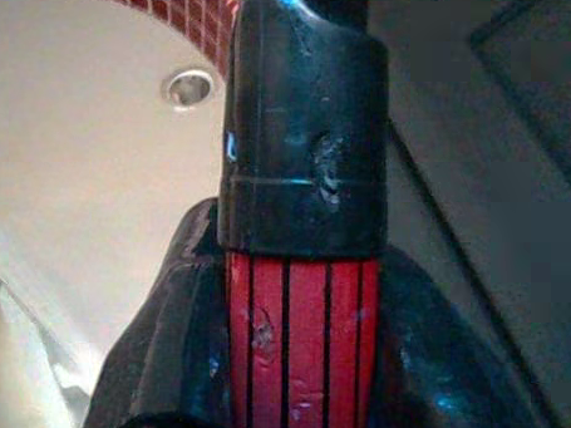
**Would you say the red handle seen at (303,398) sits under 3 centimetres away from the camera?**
no

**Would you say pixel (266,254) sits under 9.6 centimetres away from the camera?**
yes

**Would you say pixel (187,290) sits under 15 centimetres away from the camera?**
yes

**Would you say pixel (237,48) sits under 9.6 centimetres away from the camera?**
yes

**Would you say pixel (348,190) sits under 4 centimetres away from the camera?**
no

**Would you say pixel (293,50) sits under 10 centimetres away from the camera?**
yes

